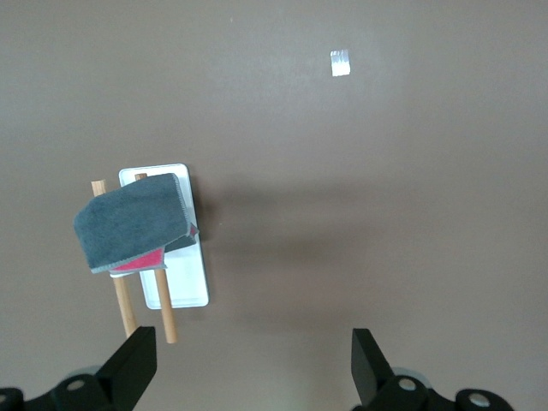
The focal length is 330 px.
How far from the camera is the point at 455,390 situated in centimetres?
60.0

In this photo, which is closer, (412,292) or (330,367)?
(412,292)

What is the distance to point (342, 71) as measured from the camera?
0.471 meters

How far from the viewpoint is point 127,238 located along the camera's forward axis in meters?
0.393

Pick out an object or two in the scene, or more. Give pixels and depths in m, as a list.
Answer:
- cloth (130, 224): 0.392 m

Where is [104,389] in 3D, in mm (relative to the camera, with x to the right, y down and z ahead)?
(-57, 60, 109)

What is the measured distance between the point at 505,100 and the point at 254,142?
0.368m

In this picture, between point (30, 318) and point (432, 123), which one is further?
point (30, 318)

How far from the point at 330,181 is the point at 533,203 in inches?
12.50

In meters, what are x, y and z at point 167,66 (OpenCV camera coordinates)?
(-0.157, -0.206, 0.476)

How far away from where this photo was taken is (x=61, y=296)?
57.4 cm

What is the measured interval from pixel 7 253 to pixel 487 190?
31.05 inches

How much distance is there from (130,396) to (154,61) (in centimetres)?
46.6

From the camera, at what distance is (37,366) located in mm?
612

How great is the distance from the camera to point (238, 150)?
503mm

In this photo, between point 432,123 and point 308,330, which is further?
point 308,330

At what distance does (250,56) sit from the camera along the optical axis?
0.470 meters

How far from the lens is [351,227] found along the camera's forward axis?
0.528 m
